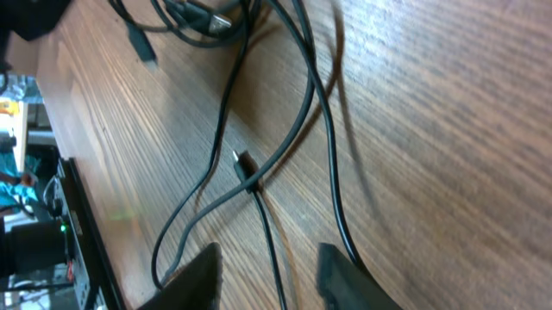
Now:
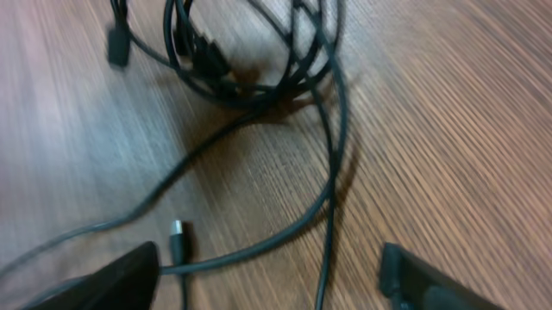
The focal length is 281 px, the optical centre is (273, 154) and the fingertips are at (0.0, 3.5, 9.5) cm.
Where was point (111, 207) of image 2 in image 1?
[199, 169]
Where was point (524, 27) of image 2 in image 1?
out of view
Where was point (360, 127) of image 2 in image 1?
out of view
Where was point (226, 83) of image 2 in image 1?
[218, 26]
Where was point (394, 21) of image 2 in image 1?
out of view
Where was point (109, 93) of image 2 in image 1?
[167, 93]
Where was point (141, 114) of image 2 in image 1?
[188, 94]
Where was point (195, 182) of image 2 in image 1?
[236, 118]
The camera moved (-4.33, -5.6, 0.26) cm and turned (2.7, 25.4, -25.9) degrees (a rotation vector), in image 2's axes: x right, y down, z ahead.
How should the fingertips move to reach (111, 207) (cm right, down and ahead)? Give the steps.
In image 1: (199, 169)
Lens distortion: small
With the camera's turn undone = (199, 169) rotated by (-2.7, -25.4, 25.9) degrees = (39, 112)
Disparity in y = 112 - 207 = -95 px
Pixels from centre = 112 - 154 = -42 px
Depth = (focal length * move down - pixels from centre * move ahead) / disparity = (281 * (-5.6) - (-42) * 0.26) / (-95) = (-1573.6 - (-10.92)) / (-95) = -1562.68 / (-95) = 16.4 cm
Right of the camera = (x - centre x) * depth / focal length = (111 - 273) * 16.4 / 281 = -9.5 cm
Down from the camera = (y - centre y) * depth / focal length = (207 - 154) * 16.4 / 281 = 3.1 cm
From the fingertips = (right, down, depth) - fingertips = (-9.5, 3.1, 16.4) - (0.0, 3.5, 9.5) = (-9.5, -0.4, 6.9) cm
Would closing now pinch that exact spot? no
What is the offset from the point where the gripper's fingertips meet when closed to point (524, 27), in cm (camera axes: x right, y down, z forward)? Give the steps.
In image 1: out of view, so can't triangulate
Estimated depth ≈ 13.0 cm
Right of the camera ≈ 11.8 cm
Down from the camera ≈ -6.0 cm
From the fingertips = (right, down, depth) - fingertips = (11.8, -6.0, 13.0) - (0.0, 3.5, 9.5) = (11.8, -9.5, 3.5) cm
Would closing now pinch that exact spot? no
